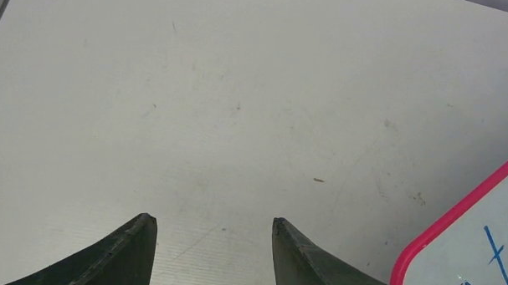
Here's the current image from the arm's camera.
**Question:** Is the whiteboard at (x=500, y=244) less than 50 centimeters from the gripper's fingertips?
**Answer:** yes

